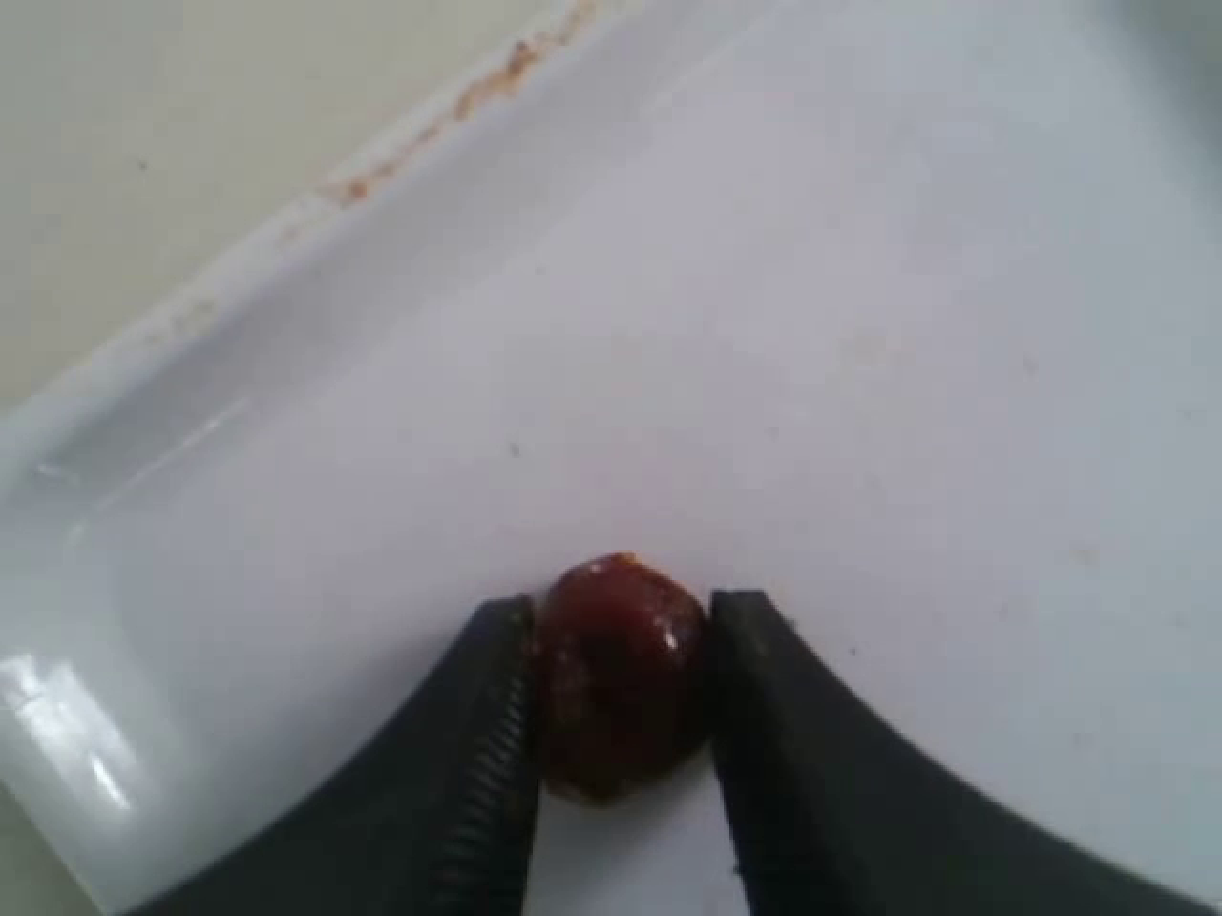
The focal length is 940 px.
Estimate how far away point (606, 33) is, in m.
0.118
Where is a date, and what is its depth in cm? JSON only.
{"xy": [611, 697], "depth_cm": 11.2}
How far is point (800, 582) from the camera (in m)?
0.125
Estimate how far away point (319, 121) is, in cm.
12.5
